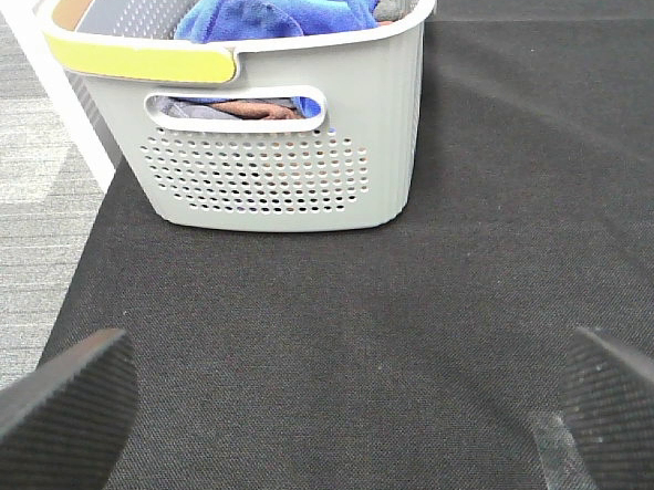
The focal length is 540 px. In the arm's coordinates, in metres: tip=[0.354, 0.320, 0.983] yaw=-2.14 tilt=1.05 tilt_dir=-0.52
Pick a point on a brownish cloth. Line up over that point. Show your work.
Brownish cloth: at (259, 111)
Where the gripper would land: below the picture
Offset right in the picture ~ -0.096 m
Offset up in the picture ~ 0.340 m
Picture right, in the arm's axes = (cos(yaw), sin(yaw)) = (cos(-2.14), sin(-2.14)) = (-0.539, -0.842)
Picture up, in the arm's axes = (-sin(yaw), cos(yaw)) = (0.842, -0.539)
Move = offset right * picture right + offset up * picture up = -0.096 * (-0.539, -0.842) + 0.340 * (0.842, -0.539) = (0.338, -0.102) m
Goal = tip + move = (0.354, 0.320) + (0.338, -0.102) = (0.692, 0.218) m
Length of the move = sqrt(0.338**2 + (-0.102)**2) = 0.353 m
Lined up already (within 0.02 m)? 0.353 >= 0.02, so no
